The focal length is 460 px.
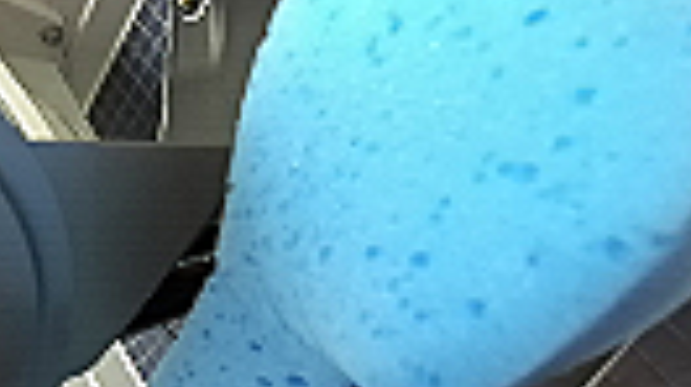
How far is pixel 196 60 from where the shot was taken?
57.6cm

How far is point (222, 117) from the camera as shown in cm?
55.1

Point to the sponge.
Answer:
[473, 169]

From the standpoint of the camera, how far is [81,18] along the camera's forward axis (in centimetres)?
92.9

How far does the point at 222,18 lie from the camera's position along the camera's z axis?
1.843 feet
